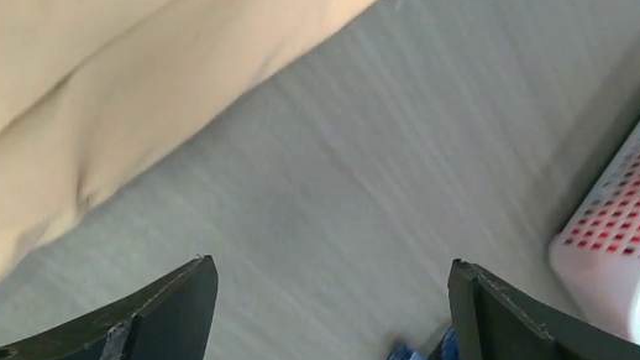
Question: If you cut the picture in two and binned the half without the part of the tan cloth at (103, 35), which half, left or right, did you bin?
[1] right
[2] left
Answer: [1]

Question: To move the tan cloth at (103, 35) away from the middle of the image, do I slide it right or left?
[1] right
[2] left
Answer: [2]

